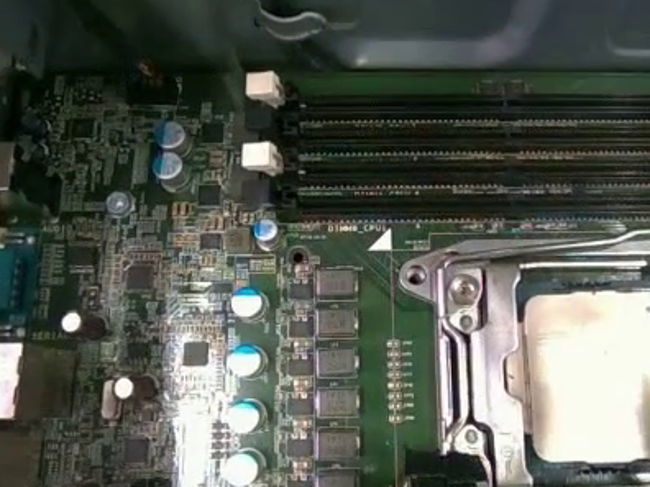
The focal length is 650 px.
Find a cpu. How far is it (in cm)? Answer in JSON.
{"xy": [603, 374], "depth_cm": 17.0}
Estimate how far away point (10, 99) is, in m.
0.187
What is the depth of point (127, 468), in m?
0.166
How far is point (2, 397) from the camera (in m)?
0.141
